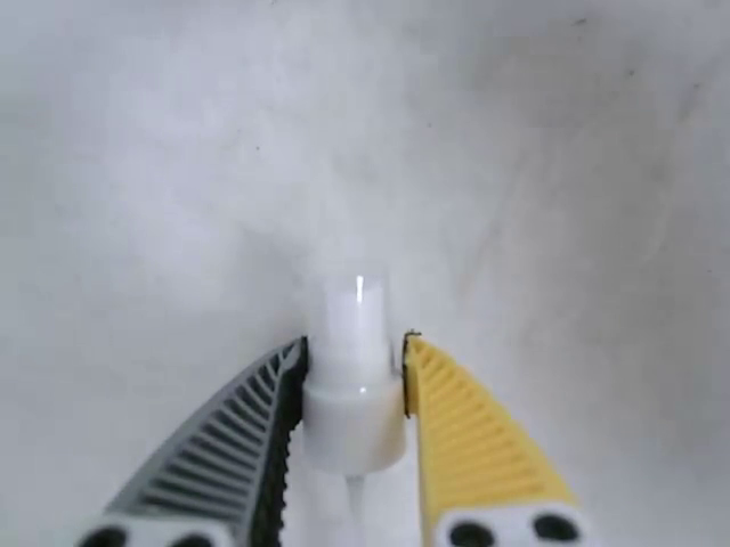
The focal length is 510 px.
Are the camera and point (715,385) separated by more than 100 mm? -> yes
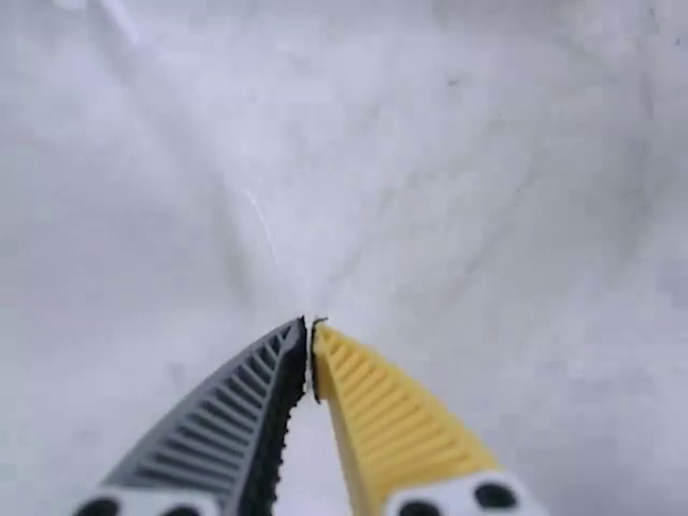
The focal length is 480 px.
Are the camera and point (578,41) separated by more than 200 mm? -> no
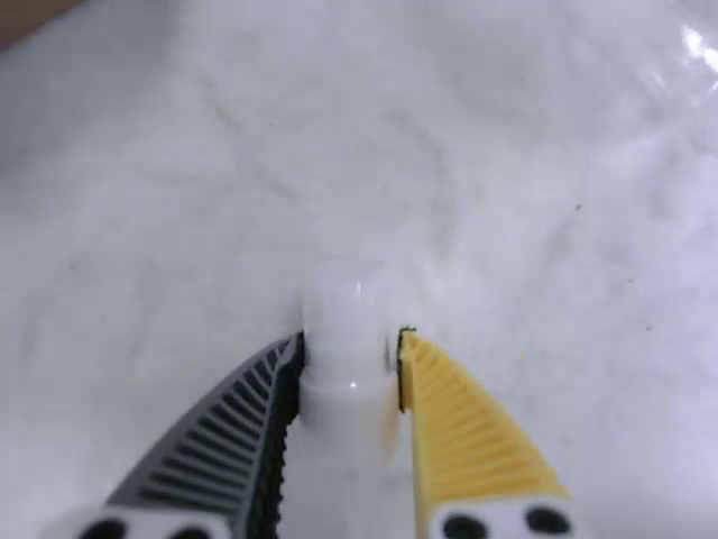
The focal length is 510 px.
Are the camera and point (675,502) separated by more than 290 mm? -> no
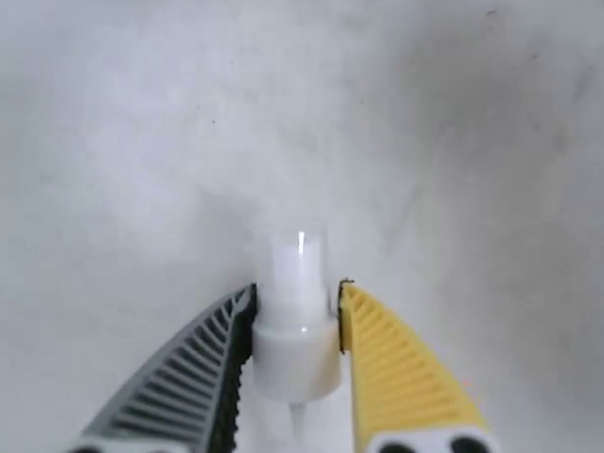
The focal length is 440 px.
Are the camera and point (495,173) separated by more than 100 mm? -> yes
